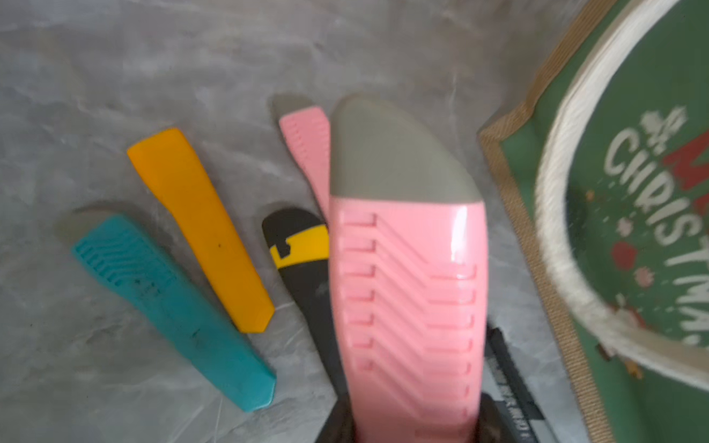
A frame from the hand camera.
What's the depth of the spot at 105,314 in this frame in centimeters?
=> 24.1 cm.
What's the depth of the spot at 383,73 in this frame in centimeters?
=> 30.5 cm.
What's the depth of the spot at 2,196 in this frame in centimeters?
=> 26.1 cm.
